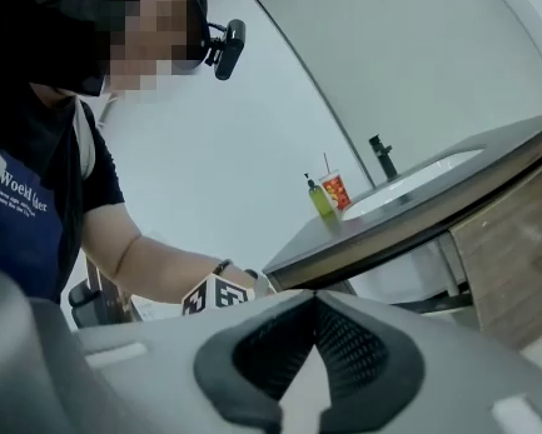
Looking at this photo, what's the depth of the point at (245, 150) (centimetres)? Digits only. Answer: 97.9
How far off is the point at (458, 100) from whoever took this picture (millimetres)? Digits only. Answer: 562
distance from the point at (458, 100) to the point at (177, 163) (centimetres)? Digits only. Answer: 175.3
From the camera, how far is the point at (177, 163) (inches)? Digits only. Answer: 48.9
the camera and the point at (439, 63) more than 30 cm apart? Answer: Yes
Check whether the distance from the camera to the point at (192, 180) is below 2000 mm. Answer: Yes
